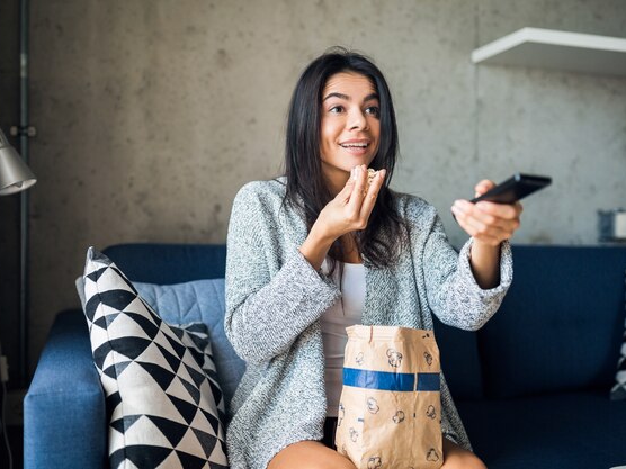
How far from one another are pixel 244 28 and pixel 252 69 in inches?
5.6

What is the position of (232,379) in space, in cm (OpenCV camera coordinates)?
(-20, 37, 167)

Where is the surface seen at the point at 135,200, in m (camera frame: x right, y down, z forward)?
(-0.59, -0.11, 2.19)

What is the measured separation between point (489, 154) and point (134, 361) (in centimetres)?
185

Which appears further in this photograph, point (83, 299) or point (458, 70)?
point (458, 70)

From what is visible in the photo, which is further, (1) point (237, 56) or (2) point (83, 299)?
(1) point (237, 56)

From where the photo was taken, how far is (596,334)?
2.17 m

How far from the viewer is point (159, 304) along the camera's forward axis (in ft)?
5.70

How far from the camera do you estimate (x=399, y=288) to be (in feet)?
4.89

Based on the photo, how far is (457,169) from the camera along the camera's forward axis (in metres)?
2.61

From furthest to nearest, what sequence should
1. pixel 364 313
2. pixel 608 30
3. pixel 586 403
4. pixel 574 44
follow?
pixel 608 30
pixel 574 44
pixel 586 403
pixel 364 313

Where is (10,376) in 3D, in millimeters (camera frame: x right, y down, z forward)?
(-956, 448, 2069)

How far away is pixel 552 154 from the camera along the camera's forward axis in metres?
2.78

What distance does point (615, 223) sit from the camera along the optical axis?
8.79ft

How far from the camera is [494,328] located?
6.79ft

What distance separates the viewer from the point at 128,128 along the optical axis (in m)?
2.17

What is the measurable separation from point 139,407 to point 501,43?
1913 millimetres

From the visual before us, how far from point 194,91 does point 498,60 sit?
3.95 feet

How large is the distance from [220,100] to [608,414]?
155 cm

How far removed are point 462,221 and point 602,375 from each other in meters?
1.29

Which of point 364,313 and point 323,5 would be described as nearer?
point 364,313

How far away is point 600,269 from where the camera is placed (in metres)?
2.24

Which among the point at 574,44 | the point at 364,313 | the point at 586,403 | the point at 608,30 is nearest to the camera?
the point at 364,313
